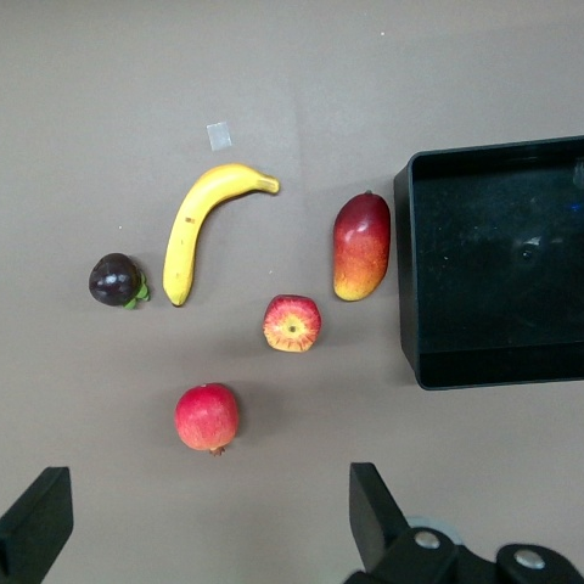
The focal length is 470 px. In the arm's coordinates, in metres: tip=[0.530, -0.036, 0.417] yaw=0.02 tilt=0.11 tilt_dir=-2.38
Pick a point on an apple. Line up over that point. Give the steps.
Apple: at (292, 316)
Going straight down, the gripper lands at: (264, 291)
Gap right in the image ≈ 0.034 m
Gap up in the image ≈ -0.019 m
Image right, in the arm's axes = (cos(yaw), sin(yaw)) = (cos(0.02), sin(0.02)) = (1.000, 0.020)
Image up, in the arm's axes = (-sin(yaw), cos(yaw)) = (-0.020, 1.000)
Move = gap right × image right + gap up × image up = 0.034 × (1.000, 0.020) + (-0.019) × (-0.020, 1.000) = (0.034, -0.018) m
New position = tip + move = (0.530, -0.036) + (0.034, -0.018) = (0.564, -0.054) m
Distance to move = √(0.034² + (-0.018)²) = 0.038 m
Lined up before moving (within 0.02 m)? 0.038 ≥ 0.02, so no
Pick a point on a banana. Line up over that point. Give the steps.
Banana: at (228, 181)
Going straight down, the gripper lands at: (264, 291)
Gap right in the image ≈ -0.037 m
Gap up in the image ≈ 0.130 m
Image right, in the arm's axes = (cos(yaw), sin(yaw)) = (cos(0.02), sin(0.02)) = (1.000, 0.020)
Image up, in the arm's axes = (-sin(yaw), cos(yaw)) = (-0.020, 1.000)
Move = gap right × image right + gap up × image up = -0.037 × (1.000, 0.020) + 0.130 × (-0.020, 1.000) = (-0.040, 0.129) m
New position = tip + move = (0.530, -0.036) + (-0.040, 0.129) = (0.490, 0.093) m
Distance to move = √((-0.040)² + 0.129²) = 0.135 m
Lined up before moving (within 0.02 m)? 0.135 ≥ 0.02, so no
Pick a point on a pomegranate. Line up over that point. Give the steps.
Pomegranate: at (206, 410)
Going straight down, the gripper lands at: (264, 291)
Gap right in the image ≈ -0.065 m
Gap up in the image ≈ -0.128 m
Image right, in the arm's axes = (cos(yaw), sin(yaw)) = (cos(0.02), sin(0.02)) = (1.000, 0.020)
Image up, in the arm's axes = (-sin(yaw), cos(yaw)) = (-0.020, 1.000)
Move = gap right × image right + gap up × image up = -0.065 × (1.000, 0.020) + (-0.128) × (-0.020, 1.000) = (-0.062, -0.129) m
New position = tip + move = (0.530, -0.036) + (-0.062, -0.129) = (0.468, -0.165) m
Distance to move = √((-0.062)² + (-0.129)²) = 0.143 m
Lined up before moving (within 0.02 m)? 0.143 ≥ 0.02, so no
